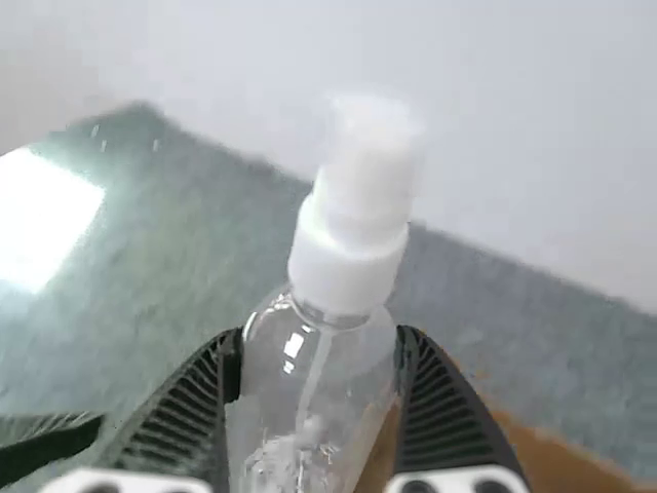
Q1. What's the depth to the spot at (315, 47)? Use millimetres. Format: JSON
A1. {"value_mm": 522}

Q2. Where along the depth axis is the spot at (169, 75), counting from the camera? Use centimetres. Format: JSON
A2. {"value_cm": 67.8}

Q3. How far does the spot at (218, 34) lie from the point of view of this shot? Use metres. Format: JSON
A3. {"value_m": 0.583}

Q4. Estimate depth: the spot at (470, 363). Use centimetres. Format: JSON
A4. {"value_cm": 43.7}

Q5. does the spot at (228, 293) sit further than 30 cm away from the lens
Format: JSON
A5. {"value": true}

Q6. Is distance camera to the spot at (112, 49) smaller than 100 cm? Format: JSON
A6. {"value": true}

